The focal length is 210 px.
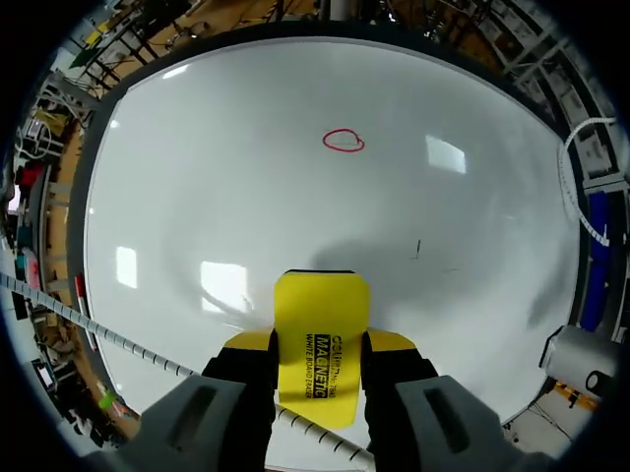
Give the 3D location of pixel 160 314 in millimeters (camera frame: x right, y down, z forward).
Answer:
(-164, 76, 157)

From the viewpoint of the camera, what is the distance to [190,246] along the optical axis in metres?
0.158

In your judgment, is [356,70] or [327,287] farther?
[356,70]

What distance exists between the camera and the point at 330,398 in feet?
0.287

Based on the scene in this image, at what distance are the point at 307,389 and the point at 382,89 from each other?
0.245 m

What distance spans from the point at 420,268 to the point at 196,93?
29.3cm

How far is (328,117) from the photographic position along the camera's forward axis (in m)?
0.157

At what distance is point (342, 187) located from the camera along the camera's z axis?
0.157m

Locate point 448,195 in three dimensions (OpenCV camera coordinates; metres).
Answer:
(0.114, -0.040, 0.155)

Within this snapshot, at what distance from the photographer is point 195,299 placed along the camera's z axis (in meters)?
0.157

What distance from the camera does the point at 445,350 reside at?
154mm

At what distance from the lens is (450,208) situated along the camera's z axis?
0.155 metres

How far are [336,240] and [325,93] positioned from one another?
0.446 ft

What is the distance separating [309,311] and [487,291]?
18.5 cm

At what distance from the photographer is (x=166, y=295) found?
0.157 metres

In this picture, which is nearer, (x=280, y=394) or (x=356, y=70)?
(x=280, y=394)

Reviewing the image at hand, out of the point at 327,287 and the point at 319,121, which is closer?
the point at 327,287
